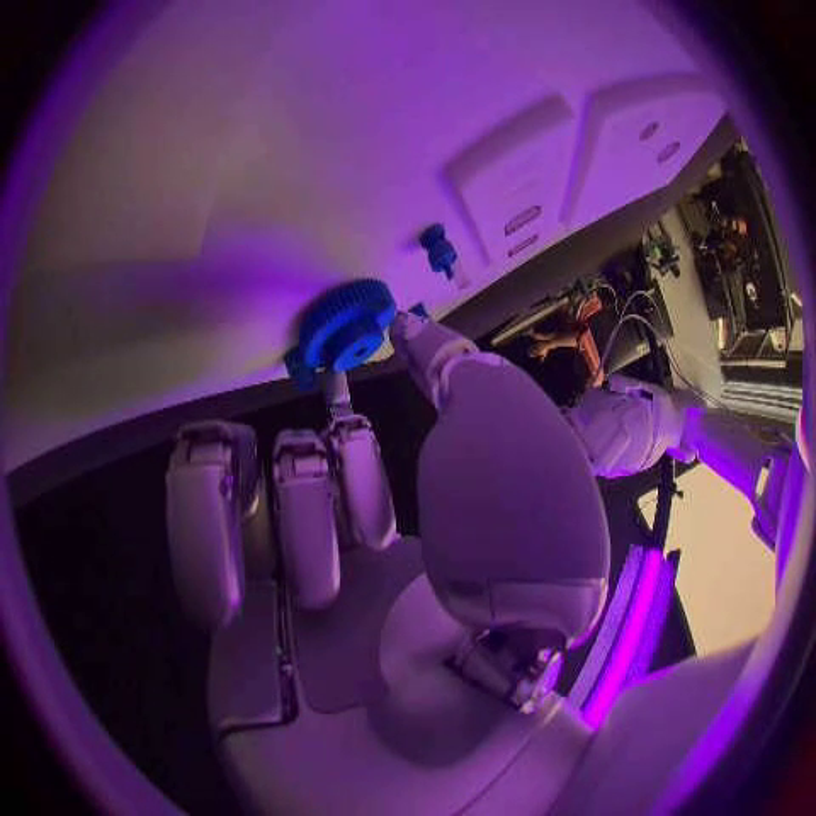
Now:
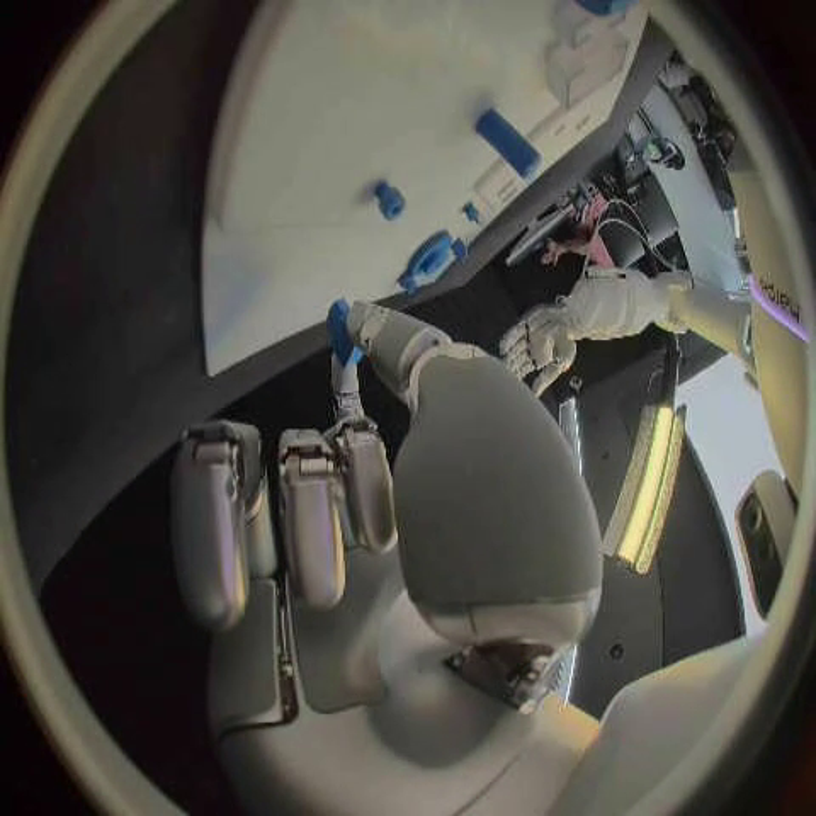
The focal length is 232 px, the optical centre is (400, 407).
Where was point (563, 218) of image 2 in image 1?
[555, 310]
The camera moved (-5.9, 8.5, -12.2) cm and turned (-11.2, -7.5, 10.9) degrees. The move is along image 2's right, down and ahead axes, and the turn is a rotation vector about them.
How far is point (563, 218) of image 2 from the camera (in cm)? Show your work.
Match in image 1: (555, 310)
Lens distortion: too large to triangulate
Depth: about 107.7 cm
